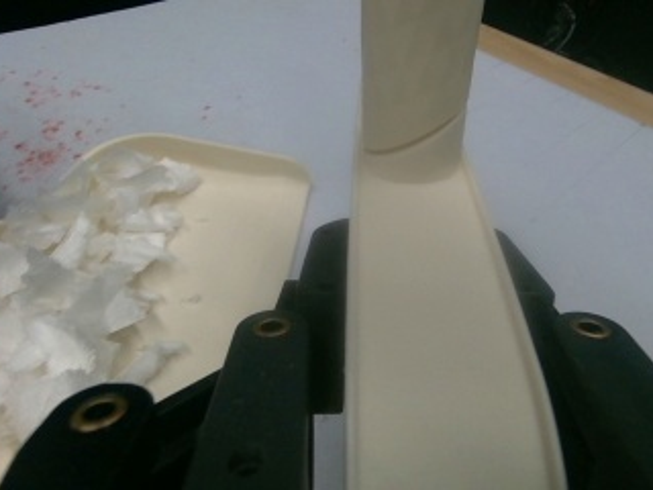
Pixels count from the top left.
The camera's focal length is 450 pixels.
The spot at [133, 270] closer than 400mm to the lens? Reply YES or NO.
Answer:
YES
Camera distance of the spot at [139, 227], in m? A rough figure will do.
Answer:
~0.21m
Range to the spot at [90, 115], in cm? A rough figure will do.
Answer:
~29cm
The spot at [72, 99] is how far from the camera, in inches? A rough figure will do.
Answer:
~12in
